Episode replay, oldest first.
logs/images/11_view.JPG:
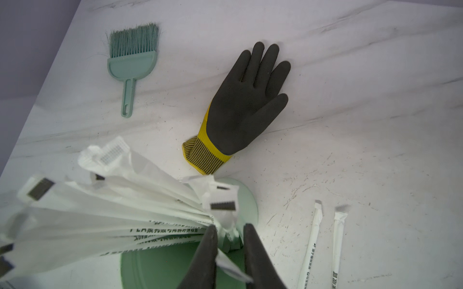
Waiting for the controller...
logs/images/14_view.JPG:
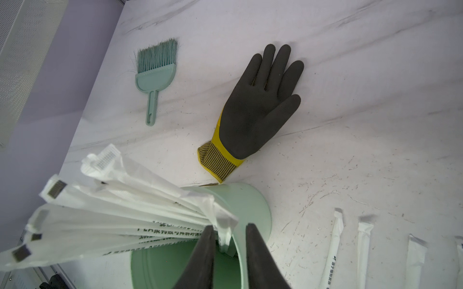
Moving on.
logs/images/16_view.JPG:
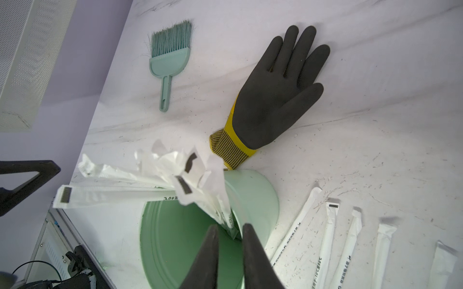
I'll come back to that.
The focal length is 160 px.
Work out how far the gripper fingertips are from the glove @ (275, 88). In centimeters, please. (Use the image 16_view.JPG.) 21.5 centimetres, roughly.
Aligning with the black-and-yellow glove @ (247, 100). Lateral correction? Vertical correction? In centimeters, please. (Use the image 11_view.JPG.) Jog 2.9 centimetres to the right and 2.4 centimetres up.
